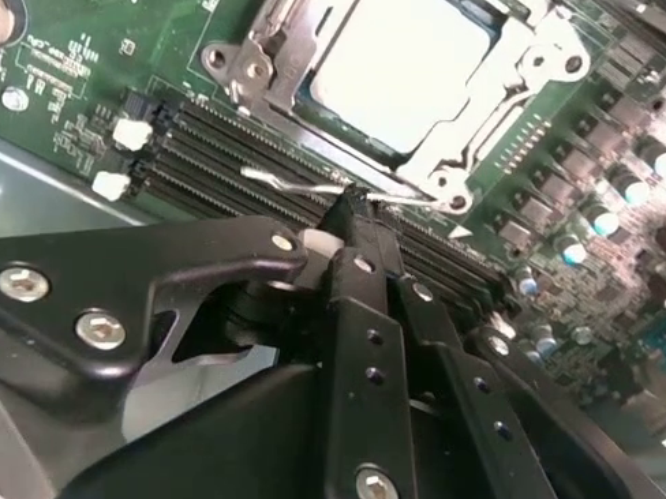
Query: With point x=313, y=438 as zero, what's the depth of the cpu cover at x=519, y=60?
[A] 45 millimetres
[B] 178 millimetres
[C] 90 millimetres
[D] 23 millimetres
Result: C
